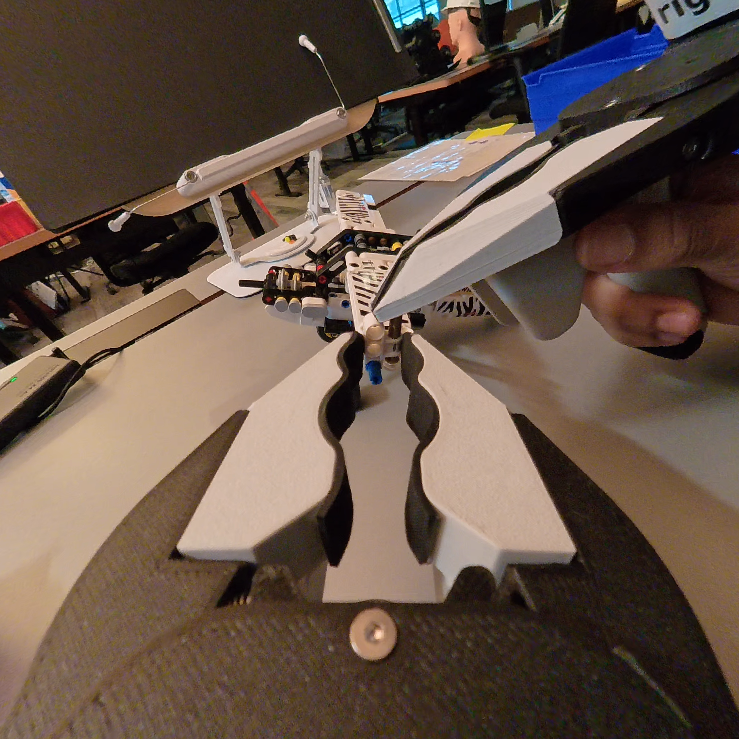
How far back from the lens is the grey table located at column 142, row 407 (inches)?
Somewhere near 14.2 in.
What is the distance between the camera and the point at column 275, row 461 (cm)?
It's 8.0 cm away.
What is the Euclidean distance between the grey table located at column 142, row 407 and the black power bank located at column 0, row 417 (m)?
About 0.138 m.
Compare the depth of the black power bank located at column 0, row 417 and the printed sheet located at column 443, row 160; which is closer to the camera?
The black power bank is closer to the camera.
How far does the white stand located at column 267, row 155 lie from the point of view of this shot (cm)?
Around 42.6 cm.
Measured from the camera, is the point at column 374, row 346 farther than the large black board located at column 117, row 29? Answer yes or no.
no
